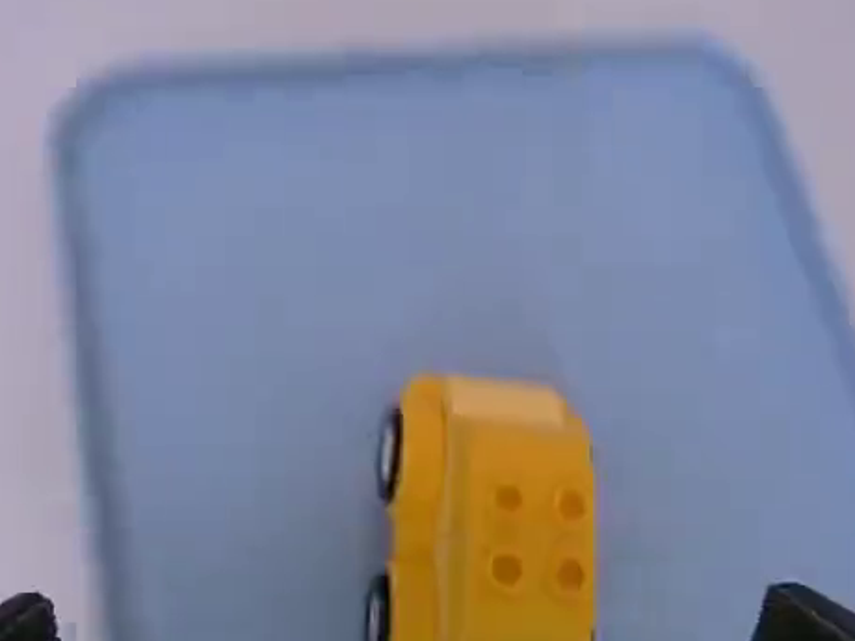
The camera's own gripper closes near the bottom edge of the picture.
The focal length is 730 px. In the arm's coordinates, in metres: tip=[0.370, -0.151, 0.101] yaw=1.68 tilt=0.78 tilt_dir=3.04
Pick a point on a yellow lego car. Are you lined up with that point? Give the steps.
Yellow lego car: pixel (480, 610)
Where the gripper would land if lowered vertically: (322, 609)
Gap right in the picture: about 0.034 m
Gap up in the picture: about 0.001 m
Picture right, in the arm's axes = (cos(yaw), sin(yaw)) = (cos(1.68), sin(1.68)) = (-0.109, 0.994)
Picture up, in the arm's axes = (-sin(yaw), cos(yaw)) = (-0.994, -0.109)
Move = gap right * picture right + gap up * picture up = 0.034 * (-0.109, 0.994) + 0.001 * (-0.994, -0.109) = (-0.005, 0.034) m
New position = tip + move = (0.370, -0.151) + (-0.005, 0.034) = (0.365, -0.117) m
Length of the move = sqrt((-0.005)^2 + 0.034^2) = 0.034 m
Lined up (within 0.02 m)? 0.034 >= 0.02, so no
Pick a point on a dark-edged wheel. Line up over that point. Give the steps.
Dark-edged wheel: pixel (376, 632)
Where the gripper would land if lowered vertically: (322, 609)
Gap right in the picture: about 0.014 m
Gap up in the picture: about -0.006 m
Picture right, in the arm's axes = (cos(yaw), sin(yaw)) = (cos(1.68), sin(1.68)) = (-0.109, 0.994)
Picture up, in the arm's axes = (-sin(yaw), cos(yaw)) = (-0.994, -0.109)
Move = gap right * picture right + gap up * picture up = 0.014 * (-0.109, 0.994) + (-0.006) * (-0.994, -0.109) = (0.004, 0.015) m
New position = tip + move = (0.370, -0.151) + (0.004, 0.015) = (0.374, -0.136) m
Length of the move = sqrt(0.004^2 + 0.015^2) = 0.016 m
Lined up before the move (within 0.02 m)? 0.016 < 0.02, so yes
